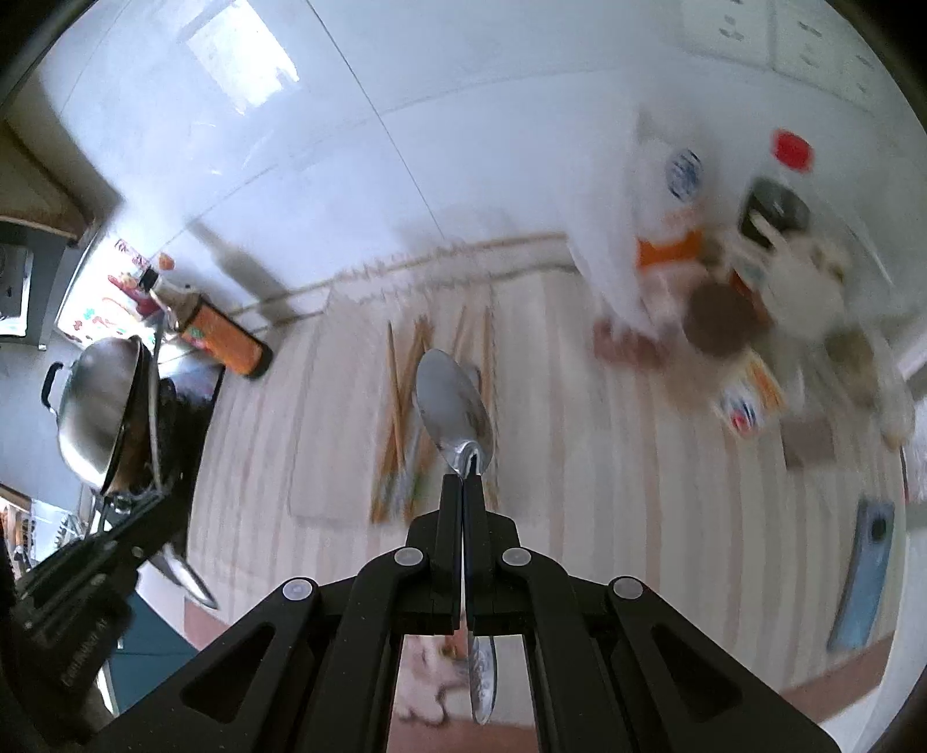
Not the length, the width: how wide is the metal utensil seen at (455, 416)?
2.5 centimeters wide.
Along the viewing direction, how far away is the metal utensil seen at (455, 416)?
13.9 centimeters.
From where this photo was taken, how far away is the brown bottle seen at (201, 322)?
Depth: 35.2 centimeters.
